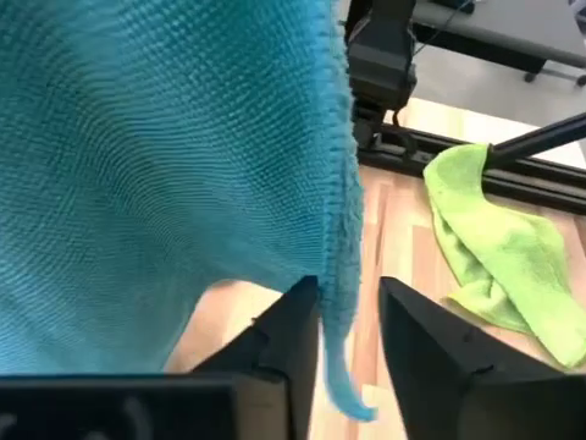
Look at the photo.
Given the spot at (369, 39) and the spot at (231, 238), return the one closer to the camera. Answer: The spot at (231, 238)
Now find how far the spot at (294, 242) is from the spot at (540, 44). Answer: About 30.0 inches
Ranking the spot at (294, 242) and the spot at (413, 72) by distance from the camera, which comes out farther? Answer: The spot at (413, 72)
